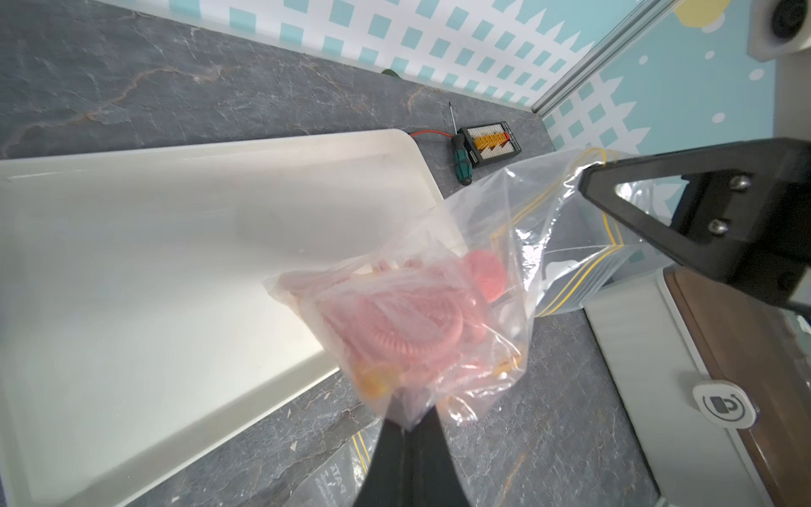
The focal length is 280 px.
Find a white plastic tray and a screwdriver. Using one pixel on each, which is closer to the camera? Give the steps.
White plastic tray: at (153, 351), depth: about 20.9 cm
Screwdriver: at (457, 141), depth: about 46.5 cm
Depths: 20.9 < 46.5
Closer: white plastic tray
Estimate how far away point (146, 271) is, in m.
0.222
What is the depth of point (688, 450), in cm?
39.5
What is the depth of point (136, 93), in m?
0.266
